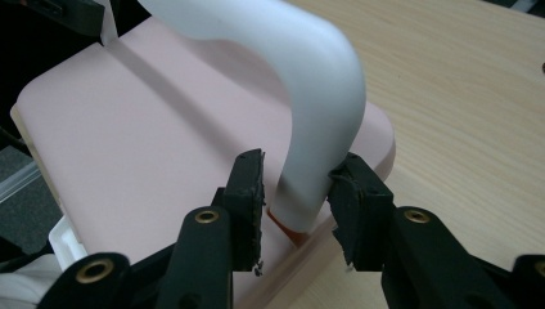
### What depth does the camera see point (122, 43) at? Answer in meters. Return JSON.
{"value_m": 0.212}

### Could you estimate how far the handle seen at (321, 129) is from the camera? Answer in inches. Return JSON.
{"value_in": 2.9}

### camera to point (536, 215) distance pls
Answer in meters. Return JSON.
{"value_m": 0.245}

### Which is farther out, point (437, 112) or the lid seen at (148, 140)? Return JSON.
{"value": "point (437, 112)"}

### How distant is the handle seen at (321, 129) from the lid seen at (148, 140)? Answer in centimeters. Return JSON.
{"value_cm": 12.5}

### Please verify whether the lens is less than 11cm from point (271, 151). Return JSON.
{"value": false}

